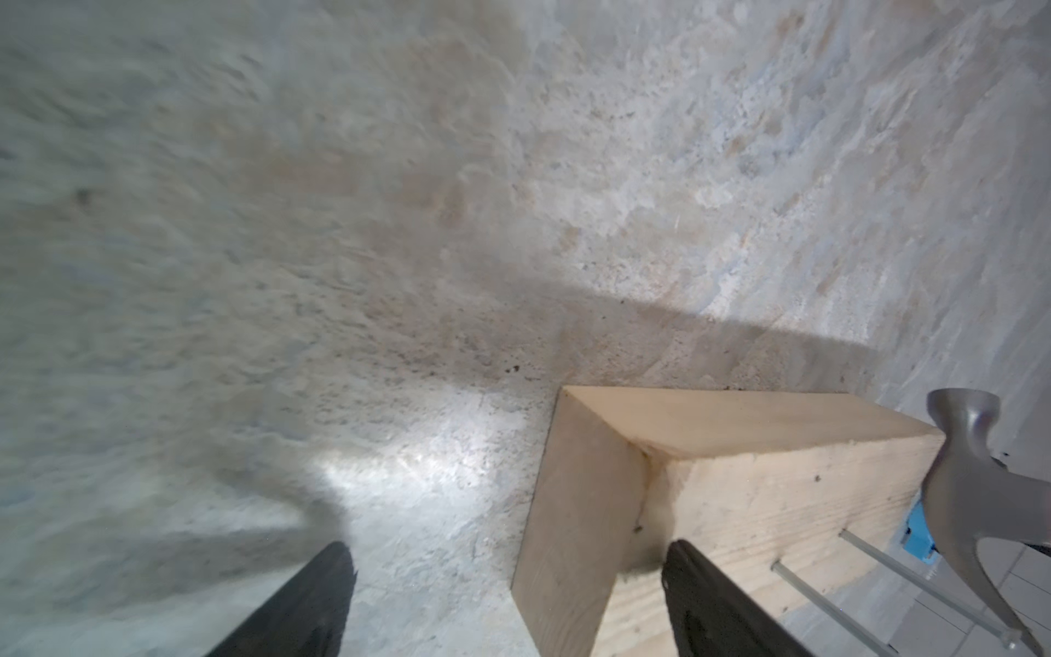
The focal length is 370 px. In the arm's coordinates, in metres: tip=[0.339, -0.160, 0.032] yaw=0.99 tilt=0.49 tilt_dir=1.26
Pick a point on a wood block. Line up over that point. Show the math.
Wood block: pixel (746, 473)
Where the gripper would land: (479, 499)
Error right in the picture ≈ 0.061 m
Error up in the picture ≈ 0.015 m
Picture right, in the arm's axes = (cos(yaw), sin(yaw)) = (cos(0.99), sin(0.99)) = (0.549, 0.836)
Picture up, in the arm's axes = (-sin(yaw), cos(yaw)) = (-0.836, 0.549)
Move = error right × picture right + error up × picture up = 0.061 × (0.549, 0.836) + 0.015 × (-0.836, 0.549) = (0.021, 0.059) m
New position = tip + move = (0.339, -0.160) + (0.021, 0.059) = (0.360, -0.101) m
Length of the move = √(0.021² + 0.059²) = 0.063 m
Lined up before moving (within 0.02 m)? 0.063 ≥ 0.02, so no
